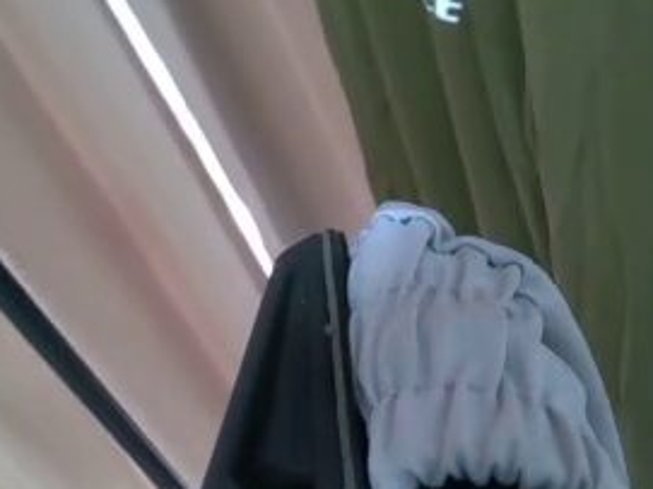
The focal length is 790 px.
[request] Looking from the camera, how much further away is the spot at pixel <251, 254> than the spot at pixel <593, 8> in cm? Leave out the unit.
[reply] 58.6
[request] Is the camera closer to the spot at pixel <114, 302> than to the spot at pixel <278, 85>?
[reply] No.
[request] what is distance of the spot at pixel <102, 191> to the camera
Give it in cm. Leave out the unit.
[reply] 81.5
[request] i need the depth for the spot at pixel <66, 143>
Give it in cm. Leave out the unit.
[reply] 77.3
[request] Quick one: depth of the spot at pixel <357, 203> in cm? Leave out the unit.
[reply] 88.1
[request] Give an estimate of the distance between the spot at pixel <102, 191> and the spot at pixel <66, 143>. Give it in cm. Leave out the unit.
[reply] 6.5
